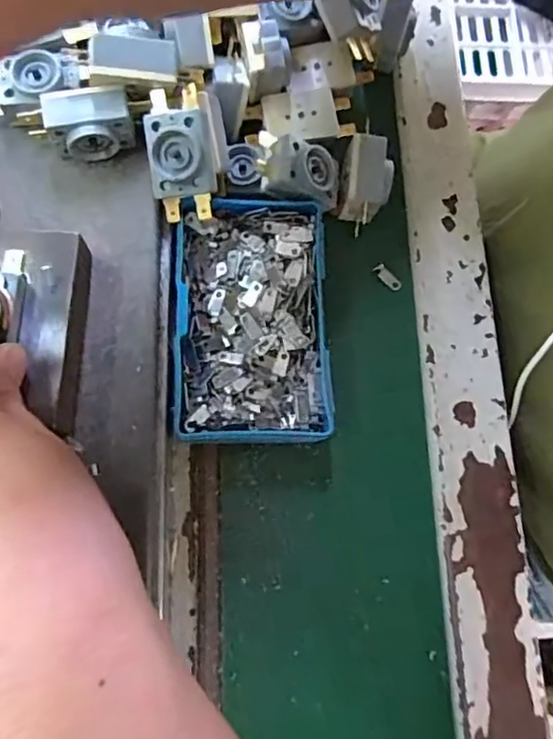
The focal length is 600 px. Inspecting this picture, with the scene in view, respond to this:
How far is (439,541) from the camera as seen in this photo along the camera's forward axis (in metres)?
0.292

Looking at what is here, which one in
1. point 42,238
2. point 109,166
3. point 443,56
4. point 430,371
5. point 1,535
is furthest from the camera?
point 443,56

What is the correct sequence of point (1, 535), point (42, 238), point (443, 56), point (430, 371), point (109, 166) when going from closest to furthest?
point (1, 535) → point (42, 238) → point (109, 166) → point (430, 371) → point (443, 56)

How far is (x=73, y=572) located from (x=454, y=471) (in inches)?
7.96

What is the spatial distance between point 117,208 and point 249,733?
234 mm

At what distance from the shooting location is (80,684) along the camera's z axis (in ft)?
0.431

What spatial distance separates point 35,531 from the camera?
0.484ft

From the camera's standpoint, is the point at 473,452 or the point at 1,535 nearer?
the point at 1,535

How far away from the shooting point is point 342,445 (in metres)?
0.299

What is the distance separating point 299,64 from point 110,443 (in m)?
0.218

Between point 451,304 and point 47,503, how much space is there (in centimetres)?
22.8

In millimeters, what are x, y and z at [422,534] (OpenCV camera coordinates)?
(68, 75, 295)

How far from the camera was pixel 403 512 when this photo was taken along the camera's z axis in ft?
0.966

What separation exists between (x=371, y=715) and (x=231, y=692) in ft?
0.203

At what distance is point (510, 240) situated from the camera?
1.051 feet

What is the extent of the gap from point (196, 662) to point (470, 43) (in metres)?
0.619

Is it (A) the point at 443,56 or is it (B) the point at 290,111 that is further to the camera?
(A) the point at 443,56

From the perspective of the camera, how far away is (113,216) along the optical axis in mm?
274

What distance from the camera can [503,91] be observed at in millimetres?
586

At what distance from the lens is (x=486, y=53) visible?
0.606m

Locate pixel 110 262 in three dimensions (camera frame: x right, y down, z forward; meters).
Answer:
(-0.077, -0.050, 0.270)

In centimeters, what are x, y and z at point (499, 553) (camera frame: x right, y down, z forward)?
(10.2, 8.2, 29.2)
